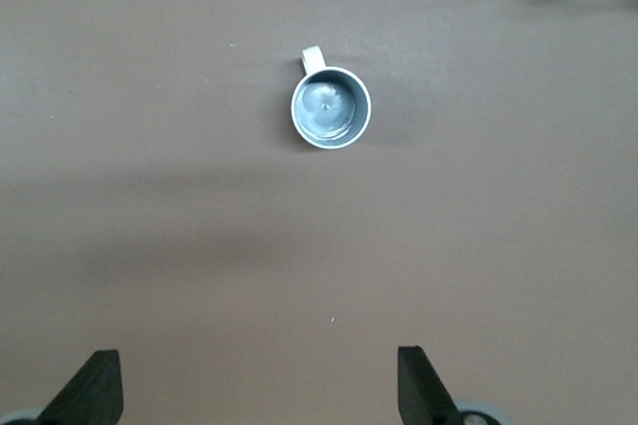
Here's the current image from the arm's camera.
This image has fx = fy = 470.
Determine, in the wrist camera frame, whether the TCP must shift up or down to point straight at the cup at pixel (331, 100). up
The cup at pixel (331, 100), left or right of the fingertips, and how much? [centimeters] right 6.2
